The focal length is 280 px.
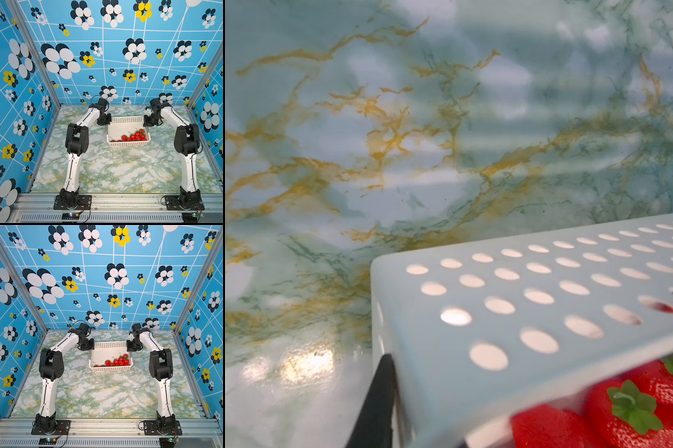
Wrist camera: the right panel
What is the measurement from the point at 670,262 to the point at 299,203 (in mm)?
154

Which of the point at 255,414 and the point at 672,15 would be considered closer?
the point at 255,414

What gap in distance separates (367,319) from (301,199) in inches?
2.59

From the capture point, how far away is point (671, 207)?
0.812 feet

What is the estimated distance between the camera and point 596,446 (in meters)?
0.22

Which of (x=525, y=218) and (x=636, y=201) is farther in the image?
(x=636, y=201)

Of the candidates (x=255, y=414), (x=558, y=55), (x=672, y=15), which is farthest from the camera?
(x=672, y=15)

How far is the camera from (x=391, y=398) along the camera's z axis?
0.07 meters

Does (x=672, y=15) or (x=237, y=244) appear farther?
(x=672, y=15)

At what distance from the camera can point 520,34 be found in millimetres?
144

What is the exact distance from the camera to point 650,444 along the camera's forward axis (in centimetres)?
22.0

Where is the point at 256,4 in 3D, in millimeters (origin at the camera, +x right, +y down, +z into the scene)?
(-68, -74, 86)

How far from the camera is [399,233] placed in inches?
5.31

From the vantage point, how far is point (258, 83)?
9.1cm

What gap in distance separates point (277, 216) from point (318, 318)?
0.05m

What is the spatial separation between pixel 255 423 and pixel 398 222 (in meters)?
0.11

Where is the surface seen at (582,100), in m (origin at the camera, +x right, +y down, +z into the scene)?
(0.075, -0.067, 0.175)

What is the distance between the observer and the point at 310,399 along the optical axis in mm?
132

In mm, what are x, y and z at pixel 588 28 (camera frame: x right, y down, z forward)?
(74, -101, 165)

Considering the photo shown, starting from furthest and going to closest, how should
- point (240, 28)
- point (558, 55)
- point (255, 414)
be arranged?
1. point (558, 55)
2. point (255, 414)
3. point (240, 28)

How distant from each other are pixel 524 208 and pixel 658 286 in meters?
0.07

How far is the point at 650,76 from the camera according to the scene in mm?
201

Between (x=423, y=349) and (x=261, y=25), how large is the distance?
11.8cm
